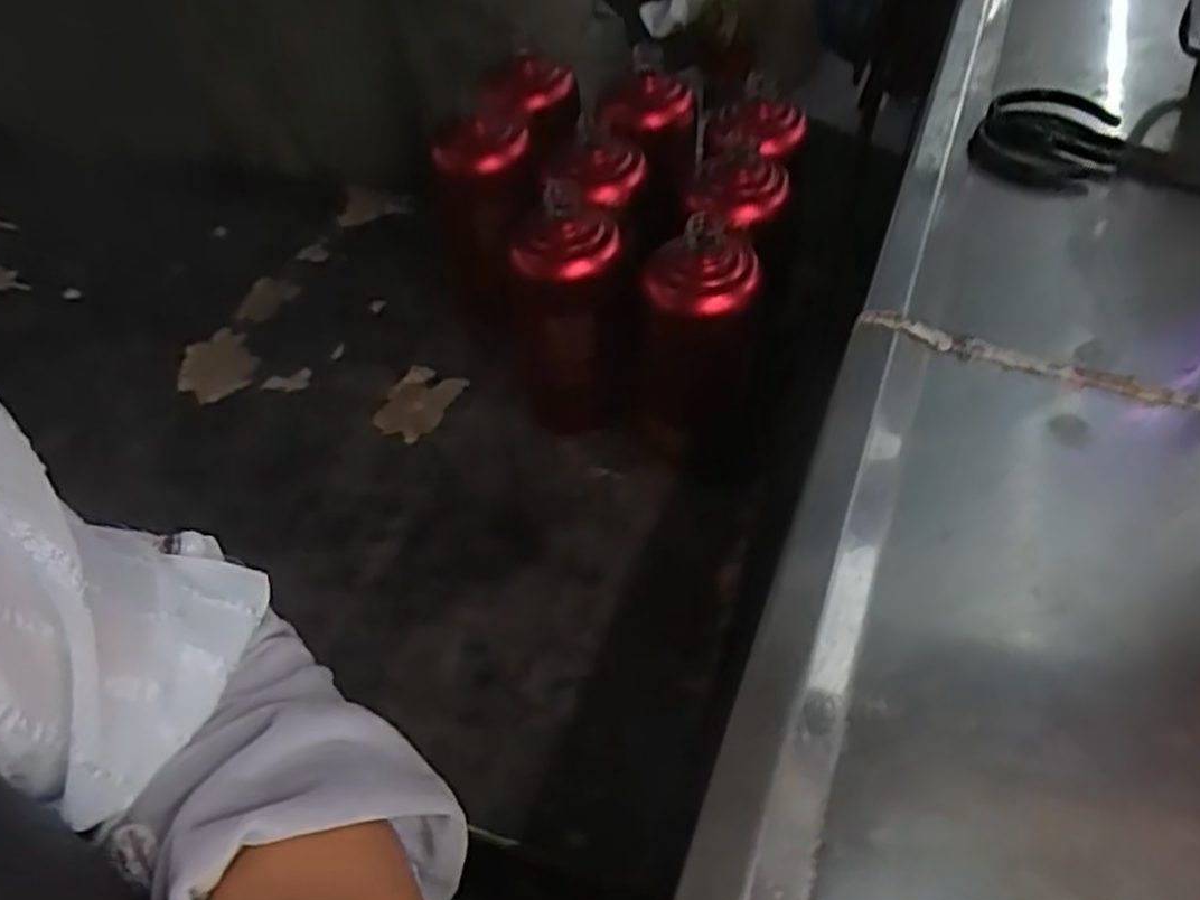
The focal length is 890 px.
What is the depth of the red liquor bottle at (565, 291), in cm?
65.3
